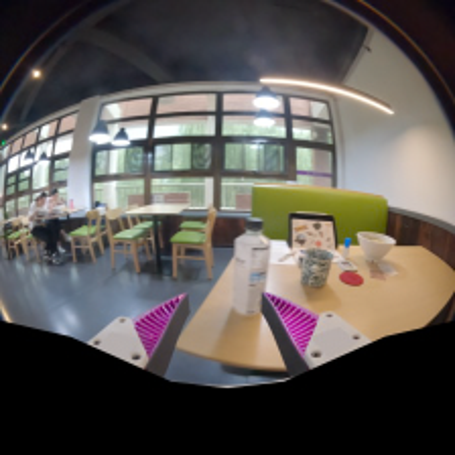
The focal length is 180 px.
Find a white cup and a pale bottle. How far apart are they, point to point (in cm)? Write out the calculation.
White cup: pixel (374, 250), depth ≈ 50.0 cm
Pale bottle: pixel (250, 271), depth ≈ 32.4 cm
Offset in the image plane ≈ 52.2 cm
Depth offset = 50.0 − 32.4 = 17.6 cm
Distance = √(offset in the image plane² + depth offset²) = √(52.2² + 17.6²) = 55.1 cm
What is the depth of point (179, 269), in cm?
212.8
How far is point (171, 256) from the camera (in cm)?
249.9
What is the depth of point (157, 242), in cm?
211.7
